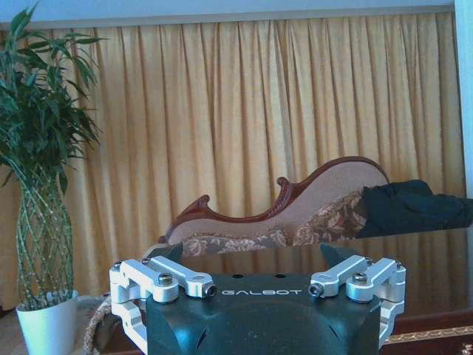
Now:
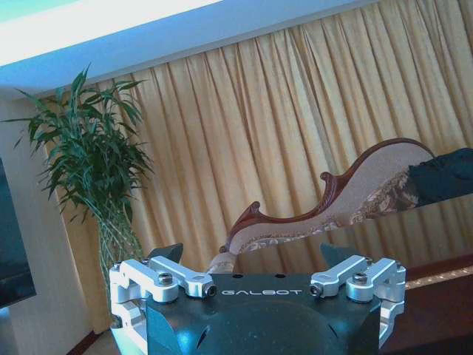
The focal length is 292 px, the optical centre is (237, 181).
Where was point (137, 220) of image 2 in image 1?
[74, 193]
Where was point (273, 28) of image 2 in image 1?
[260, 16]
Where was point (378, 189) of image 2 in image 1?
[330, 204]
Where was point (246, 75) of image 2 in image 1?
[221, 60]
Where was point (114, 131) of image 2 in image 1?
[60, 89]
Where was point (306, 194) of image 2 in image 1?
[260, 195]
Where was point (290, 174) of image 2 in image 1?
[248, 172]
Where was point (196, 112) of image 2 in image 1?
[161, 87]
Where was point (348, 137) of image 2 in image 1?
[312, 146]
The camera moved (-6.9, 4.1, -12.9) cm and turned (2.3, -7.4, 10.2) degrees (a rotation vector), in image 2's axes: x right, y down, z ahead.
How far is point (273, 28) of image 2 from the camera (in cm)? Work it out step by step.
In image 1: (260, 16)
Lens distortion: small
With the camera's turn undone = (260, 16) rotated by (-2.3, 7.4, -10.2) degrees = (269, 24)
Parallax in x = 269 - 273 = -4 px, too small to triangulate
Depth by eye ≈ 265.0 cm
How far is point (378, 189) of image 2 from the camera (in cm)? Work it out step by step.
In image 1: (330, 204)
Lens distortion: small
With the camera's turn undone = (330, 204) rotated by (-2.3, 7.4, -10.2) degrees = (378, 196)
Parallax in y = 196 - 189 = 7 px, too small to triangulate
Depth by eye ≈ 192.6 cm
